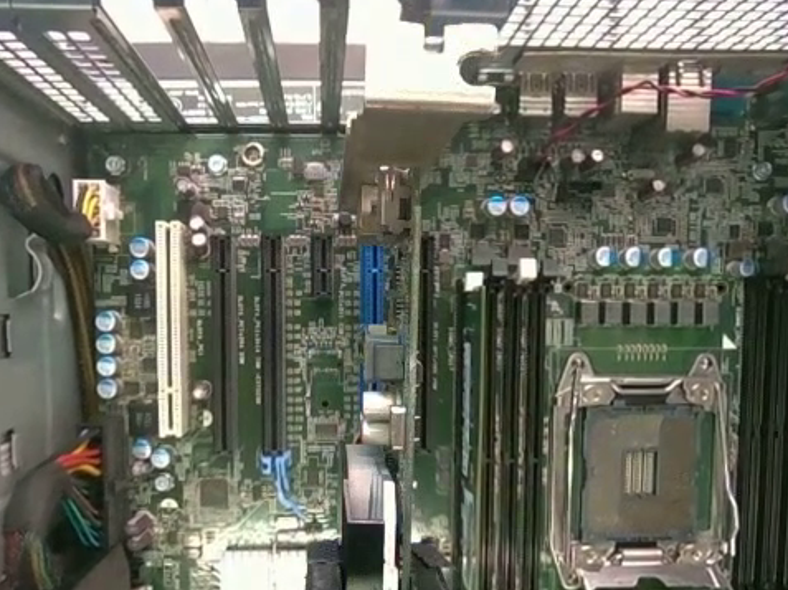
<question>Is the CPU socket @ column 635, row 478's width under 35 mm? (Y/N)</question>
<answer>N</answer>
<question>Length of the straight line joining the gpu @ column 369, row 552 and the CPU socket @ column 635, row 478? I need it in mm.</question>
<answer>192 mm</answer>
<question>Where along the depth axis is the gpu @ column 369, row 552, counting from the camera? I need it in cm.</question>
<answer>13.0 cm</answer>
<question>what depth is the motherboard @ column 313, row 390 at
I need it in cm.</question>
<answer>27.4 cm</answer>
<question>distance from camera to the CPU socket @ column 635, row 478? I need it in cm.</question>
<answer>27.8 cm</answer>
